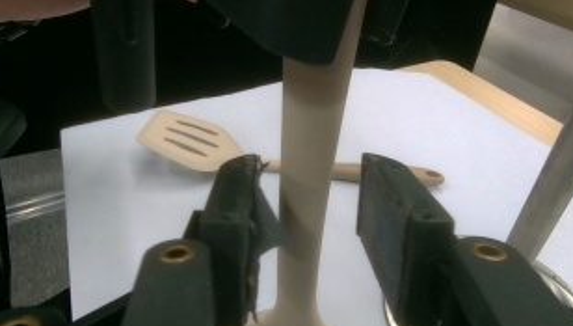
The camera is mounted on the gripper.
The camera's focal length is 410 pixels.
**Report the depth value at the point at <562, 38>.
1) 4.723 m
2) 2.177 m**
2)

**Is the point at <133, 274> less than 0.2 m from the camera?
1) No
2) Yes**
1)

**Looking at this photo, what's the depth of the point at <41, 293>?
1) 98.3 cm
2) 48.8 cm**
1)

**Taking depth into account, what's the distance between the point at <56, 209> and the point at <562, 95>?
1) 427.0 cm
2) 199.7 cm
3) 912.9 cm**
2)

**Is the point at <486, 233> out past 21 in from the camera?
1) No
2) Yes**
1)

